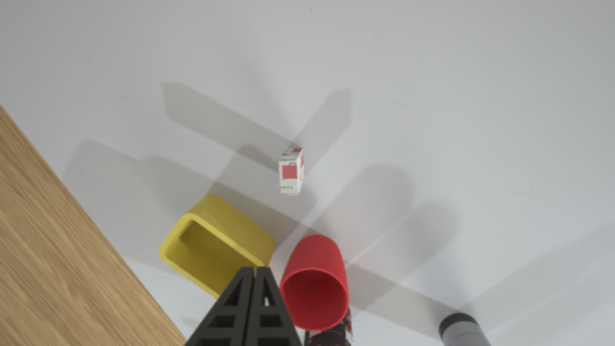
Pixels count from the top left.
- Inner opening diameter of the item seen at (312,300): 6 cm
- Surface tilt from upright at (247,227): 0 deg
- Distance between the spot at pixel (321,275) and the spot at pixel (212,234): 14 cm
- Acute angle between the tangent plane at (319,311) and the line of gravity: 2 deg
